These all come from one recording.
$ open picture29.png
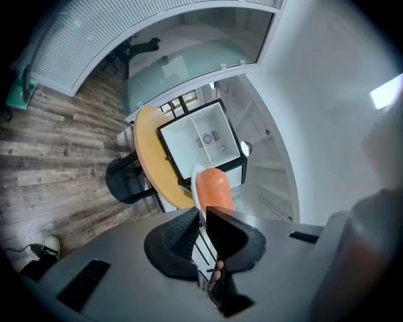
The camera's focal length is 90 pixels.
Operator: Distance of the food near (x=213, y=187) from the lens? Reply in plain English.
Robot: 12 centimetres from the camera.
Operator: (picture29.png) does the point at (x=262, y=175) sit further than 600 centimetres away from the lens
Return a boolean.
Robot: false
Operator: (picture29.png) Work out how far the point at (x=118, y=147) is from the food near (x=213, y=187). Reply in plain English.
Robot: 137 centimetres
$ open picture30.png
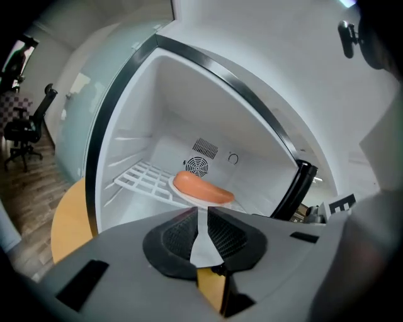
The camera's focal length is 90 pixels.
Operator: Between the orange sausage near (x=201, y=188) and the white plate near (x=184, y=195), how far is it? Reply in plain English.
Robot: approx 4 centimetres
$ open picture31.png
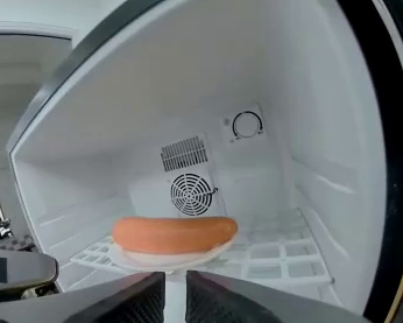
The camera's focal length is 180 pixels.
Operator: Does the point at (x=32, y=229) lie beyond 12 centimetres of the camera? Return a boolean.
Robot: true
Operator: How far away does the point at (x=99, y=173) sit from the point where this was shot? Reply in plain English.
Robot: The point at (x=99, y=173) sits about 33 centimetres away.
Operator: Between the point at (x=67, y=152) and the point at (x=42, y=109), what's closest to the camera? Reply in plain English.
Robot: the point at (x=42, y=109)
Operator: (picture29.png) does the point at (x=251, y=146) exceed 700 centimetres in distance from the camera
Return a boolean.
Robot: false
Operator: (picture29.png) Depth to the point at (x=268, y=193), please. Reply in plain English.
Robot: 391 centimetres, roughly.
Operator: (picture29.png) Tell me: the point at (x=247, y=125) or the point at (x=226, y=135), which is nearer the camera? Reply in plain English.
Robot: Pretty sure it's the point at (x=226, y=135).
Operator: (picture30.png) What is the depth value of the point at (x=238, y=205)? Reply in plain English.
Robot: Looks like 30 centimetres.
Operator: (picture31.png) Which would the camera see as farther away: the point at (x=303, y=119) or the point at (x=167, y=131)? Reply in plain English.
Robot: The point at (x=167, y=131).
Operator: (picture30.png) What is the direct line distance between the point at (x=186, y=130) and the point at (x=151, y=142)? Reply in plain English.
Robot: I'd say 12 centimetres.
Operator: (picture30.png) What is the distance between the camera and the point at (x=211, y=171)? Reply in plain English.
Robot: Roughly 36 centimetres.
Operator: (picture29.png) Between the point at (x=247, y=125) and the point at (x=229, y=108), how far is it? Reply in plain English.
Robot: I get 114 centimetres.
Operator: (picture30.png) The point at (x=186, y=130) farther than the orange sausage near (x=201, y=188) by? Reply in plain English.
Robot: Close to 10 centimetres.
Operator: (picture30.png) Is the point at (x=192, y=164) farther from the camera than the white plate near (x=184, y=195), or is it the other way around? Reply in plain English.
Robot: I think the point at (x=192, y=164).
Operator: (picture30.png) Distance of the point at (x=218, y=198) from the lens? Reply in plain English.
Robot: About 22 centimetres.
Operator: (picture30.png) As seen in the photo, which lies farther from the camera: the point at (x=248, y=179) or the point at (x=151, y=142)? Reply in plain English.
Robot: The point at (x=248, y=179), by depth.
